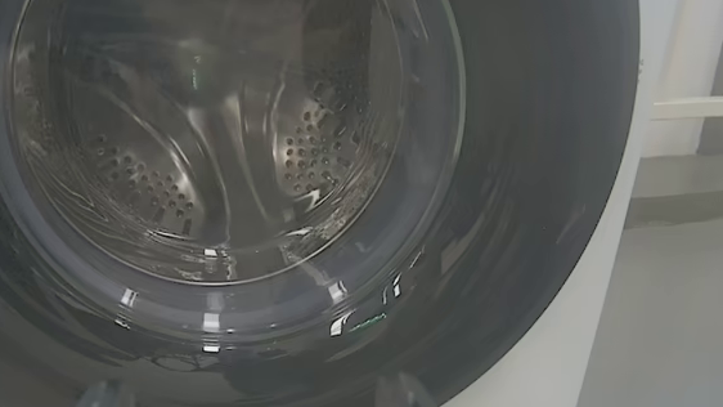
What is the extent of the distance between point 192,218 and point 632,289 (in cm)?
93.7

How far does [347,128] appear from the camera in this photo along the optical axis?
0.464 m

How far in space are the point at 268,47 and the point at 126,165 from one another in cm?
12.3

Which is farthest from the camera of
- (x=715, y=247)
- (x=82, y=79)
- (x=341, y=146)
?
(x=715, y=247)

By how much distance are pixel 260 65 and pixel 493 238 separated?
0.624 ft

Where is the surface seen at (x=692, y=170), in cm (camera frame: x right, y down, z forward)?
(73.5, -6.7, 156.5)

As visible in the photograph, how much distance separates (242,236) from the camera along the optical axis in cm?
47.2

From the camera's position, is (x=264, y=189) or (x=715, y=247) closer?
(x=264, y=189)

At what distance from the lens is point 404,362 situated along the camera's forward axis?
44.9cm

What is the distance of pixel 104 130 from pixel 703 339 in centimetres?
95.2

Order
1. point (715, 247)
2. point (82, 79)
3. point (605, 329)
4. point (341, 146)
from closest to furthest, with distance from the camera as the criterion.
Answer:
point (82, 79)
point (341, 146)
point (605, 329)
point (715, 247)

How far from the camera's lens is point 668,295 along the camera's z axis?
1159 millimetres

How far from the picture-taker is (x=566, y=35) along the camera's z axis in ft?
1.277

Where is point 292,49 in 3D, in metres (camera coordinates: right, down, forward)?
(-0.046, -0.099, 0.428)

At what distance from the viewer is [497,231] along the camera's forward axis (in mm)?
435

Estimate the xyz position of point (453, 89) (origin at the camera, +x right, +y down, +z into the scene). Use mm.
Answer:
(55, -69, 421)

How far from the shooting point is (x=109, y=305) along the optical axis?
42.0 centimetres

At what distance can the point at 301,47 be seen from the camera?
1.404 feet

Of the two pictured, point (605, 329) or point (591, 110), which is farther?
point (605, 329)

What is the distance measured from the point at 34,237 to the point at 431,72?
0.902 feet

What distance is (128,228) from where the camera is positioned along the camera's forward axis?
1.433 feet

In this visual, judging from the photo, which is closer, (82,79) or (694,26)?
(82,79)

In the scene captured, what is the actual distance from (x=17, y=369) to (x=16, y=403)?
1.07 inches
